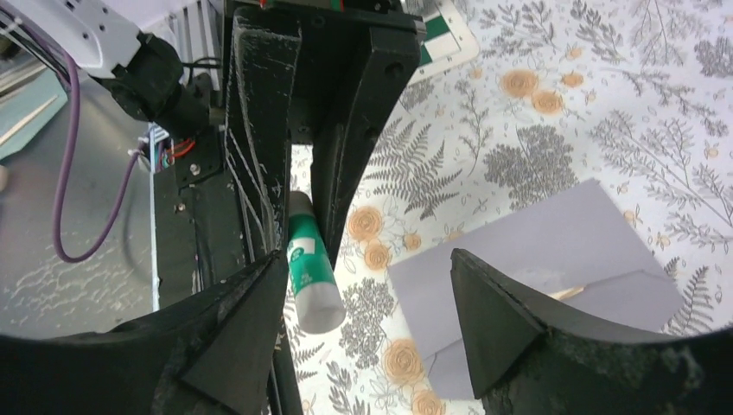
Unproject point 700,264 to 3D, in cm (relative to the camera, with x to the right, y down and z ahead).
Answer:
(27.5, 4.4, 30.7)

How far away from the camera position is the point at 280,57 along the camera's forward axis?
0.131 meters

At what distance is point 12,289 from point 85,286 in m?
0.137

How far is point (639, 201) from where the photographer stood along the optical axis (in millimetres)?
339

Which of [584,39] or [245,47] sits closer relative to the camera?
[245,47]

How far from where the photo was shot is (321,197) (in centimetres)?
19.4

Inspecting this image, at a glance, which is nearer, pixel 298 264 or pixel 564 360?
pixel 564 360

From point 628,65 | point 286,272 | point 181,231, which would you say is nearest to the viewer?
point 286,272

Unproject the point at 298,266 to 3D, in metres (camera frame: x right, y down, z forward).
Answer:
(-0.032, 0.024, 0.166)

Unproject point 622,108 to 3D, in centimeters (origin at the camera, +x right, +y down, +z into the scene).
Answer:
(25.9, -10.6, 37.9)

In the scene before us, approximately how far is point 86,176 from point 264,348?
62.6cm

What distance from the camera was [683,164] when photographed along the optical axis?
0.341 m

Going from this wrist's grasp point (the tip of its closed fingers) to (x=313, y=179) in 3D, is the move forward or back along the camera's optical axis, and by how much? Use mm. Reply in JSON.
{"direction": "forward", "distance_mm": 61}

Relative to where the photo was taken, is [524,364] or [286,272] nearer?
[524,364]

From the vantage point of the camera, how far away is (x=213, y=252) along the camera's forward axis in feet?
1.478

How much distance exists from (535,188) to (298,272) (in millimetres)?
290

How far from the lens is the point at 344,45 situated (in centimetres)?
14.9

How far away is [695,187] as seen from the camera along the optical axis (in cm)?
33.1

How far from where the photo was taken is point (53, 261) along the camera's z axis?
0.524 metres

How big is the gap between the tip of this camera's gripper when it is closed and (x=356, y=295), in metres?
0.241

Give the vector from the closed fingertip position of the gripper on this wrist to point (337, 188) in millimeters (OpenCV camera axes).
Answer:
(-15, -29, 29)

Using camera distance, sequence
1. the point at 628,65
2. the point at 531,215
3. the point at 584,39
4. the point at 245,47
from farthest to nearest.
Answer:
1. the point at 584,39
2. the point at 628,65
3. the point at 531,215
4. the point at 245,47

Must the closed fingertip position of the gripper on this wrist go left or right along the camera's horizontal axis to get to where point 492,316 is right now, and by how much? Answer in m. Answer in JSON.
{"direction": "right", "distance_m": 0.032}

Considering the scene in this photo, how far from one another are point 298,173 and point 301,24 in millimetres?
333

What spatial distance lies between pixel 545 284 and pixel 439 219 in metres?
0.117

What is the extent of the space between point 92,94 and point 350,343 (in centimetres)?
66.2

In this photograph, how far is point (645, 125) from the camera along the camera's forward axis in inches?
14.38
